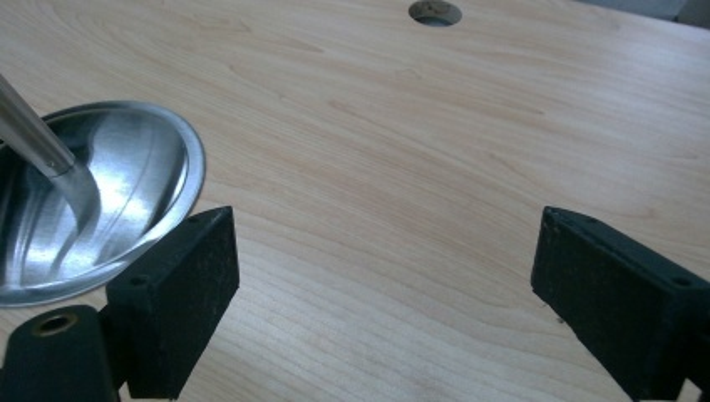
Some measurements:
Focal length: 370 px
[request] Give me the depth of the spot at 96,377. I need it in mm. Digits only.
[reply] 48
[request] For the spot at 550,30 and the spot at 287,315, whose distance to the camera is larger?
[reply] spot at 550,30
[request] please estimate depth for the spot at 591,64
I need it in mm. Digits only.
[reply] 297
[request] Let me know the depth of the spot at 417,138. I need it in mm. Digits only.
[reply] 245
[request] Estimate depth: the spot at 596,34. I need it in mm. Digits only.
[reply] 324
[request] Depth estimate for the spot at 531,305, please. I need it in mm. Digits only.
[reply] 180
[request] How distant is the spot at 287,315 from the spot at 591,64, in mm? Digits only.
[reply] 308
